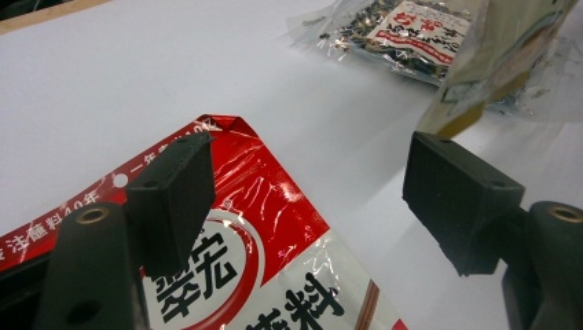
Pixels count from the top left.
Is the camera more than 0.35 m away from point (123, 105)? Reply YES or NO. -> NO.
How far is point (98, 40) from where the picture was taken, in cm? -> Approx. 30.4 cm.
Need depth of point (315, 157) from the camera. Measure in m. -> Approx. 0.223 m.
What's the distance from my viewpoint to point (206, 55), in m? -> Approx. 0.294 m.
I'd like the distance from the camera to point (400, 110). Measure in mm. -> Approx. 255 mm.
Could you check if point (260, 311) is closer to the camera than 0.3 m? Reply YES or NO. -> YES.
